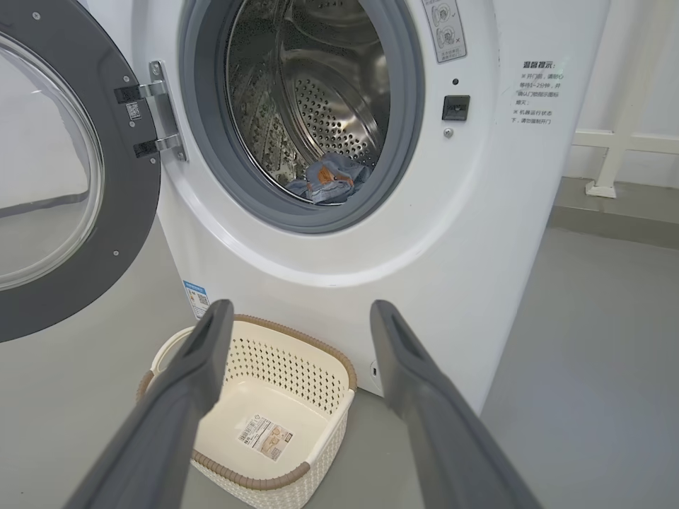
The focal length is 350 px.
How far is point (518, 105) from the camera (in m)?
0.266
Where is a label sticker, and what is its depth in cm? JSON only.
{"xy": [267, 437], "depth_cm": 53.8}
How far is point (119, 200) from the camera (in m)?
0.474
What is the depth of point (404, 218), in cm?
38.4
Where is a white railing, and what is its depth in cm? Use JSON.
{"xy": [619, 140], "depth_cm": 85.3}
